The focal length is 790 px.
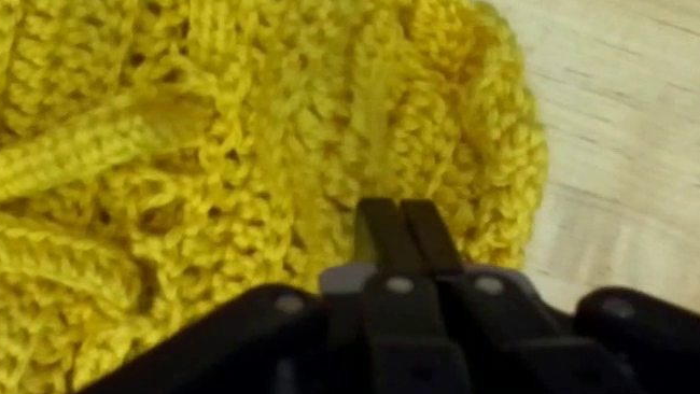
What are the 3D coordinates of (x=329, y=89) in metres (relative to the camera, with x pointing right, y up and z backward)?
(-0.005, 0.025, -0.185)

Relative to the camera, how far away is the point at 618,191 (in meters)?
0.233

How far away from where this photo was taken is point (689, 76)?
0.769 feet

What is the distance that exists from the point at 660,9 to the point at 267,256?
132 millimetres

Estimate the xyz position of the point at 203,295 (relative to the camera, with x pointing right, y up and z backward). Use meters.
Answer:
(-0.037, -0.024, -0.194)

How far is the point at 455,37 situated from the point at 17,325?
131 millimetres

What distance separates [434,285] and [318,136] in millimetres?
59

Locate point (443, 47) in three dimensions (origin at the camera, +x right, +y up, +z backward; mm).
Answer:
(24, 39, -207)

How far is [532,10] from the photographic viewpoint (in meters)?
0.226

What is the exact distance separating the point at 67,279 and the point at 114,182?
0.026 meters

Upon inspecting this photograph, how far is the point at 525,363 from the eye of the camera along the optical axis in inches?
4.18

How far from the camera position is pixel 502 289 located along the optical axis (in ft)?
0.431

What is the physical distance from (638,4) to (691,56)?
21 mm

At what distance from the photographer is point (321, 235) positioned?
7.25 inches

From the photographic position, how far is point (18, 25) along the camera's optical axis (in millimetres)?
189

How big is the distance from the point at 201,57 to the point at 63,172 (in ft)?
0.145

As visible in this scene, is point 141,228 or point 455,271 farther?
point 141,228

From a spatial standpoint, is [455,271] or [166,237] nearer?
[455,271]

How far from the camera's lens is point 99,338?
0.628 ft

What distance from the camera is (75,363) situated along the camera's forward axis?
0.630 ft
